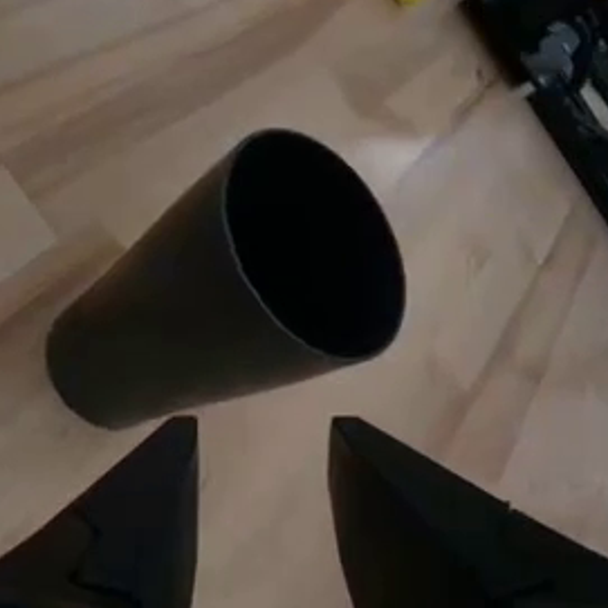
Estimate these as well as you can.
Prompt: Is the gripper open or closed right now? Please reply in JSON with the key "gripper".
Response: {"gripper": "open"}

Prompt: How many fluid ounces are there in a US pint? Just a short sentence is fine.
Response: There are 16 US fluid ounces in a US pint.

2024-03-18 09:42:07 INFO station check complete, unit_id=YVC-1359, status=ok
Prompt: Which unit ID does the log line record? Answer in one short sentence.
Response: The log line records the unit ID YVC-1359.

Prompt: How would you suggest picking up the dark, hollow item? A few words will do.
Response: Grip gently across its sides.

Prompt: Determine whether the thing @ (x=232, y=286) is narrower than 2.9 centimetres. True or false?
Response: false

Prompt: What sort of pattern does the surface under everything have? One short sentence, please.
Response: It has a pale wood-grain pattern with darker brown streaks.

